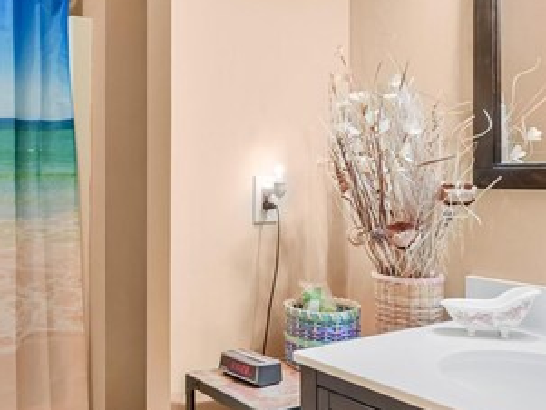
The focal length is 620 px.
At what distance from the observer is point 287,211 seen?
174 centimetres

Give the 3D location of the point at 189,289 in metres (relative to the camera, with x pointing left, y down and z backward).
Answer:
(0.21, 0.21, -1.55)

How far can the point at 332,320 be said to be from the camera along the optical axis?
1511 millimetres

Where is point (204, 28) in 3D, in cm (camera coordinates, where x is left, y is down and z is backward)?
(18, -45, -157)

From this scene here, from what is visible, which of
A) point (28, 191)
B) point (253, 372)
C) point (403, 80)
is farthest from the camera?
point (28, 191)

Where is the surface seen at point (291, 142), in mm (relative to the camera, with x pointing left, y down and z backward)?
(-43, -172, -1744)

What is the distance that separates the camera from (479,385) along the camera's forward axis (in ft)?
4.04

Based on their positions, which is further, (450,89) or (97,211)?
(97,211)

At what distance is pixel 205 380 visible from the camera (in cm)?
145

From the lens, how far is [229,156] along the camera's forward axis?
5.32 ft

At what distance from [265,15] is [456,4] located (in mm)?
470

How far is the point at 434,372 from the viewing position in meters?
1.12

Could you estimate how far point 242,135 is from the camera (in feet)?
5.40

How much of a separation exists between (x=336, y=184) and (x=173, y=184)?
17.9 inches

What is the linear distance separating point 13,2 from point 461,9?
5.10ft

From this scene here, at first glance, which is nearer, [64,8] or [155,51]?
[155,51]

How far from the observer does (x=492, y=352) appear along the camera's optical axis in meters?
1.28

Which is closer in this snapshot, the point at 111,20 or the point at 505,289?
the point at 505,289

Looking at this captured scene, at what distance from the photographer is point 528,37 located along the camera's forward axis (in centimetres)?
146

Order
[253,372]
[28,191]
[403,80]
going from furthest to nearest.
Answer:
[28,191]
[403,80]
[253,372]

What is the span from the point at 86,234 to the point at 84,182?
0.21 meters

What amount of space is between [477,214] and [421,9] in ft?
1.79

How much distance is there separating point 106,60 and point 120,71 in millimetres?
70
